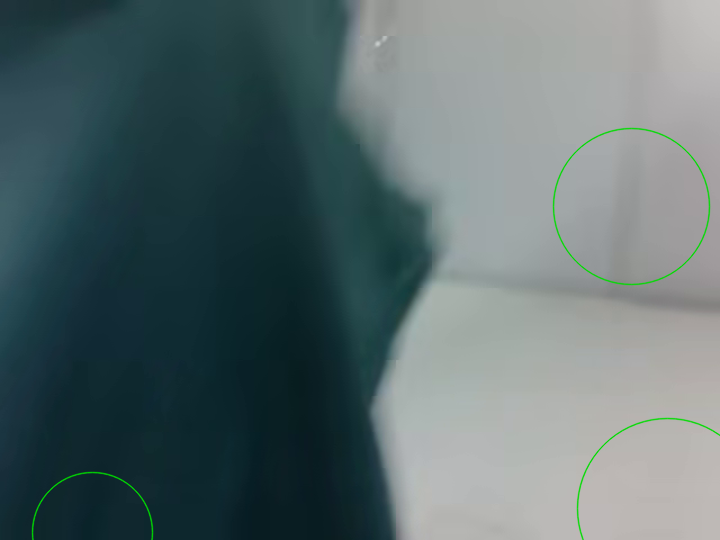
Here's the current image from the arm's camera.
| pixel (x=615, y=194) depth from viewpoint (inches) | 36.6 |
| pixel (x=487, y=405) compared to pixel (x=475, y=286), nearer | pixel (x=487, y=405) |
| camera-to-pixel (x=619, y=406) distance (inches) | 23.2 |
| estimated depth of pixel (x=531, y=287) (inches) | 40.3 |
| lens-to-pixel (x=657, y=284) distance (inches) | 36.0 |
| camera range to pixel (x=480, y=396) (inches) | 24.5 |
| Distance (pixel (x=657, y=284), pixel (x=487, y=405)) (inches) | 17.0 |
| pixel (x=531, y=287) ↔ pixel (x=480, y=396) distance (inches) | 17.2 |
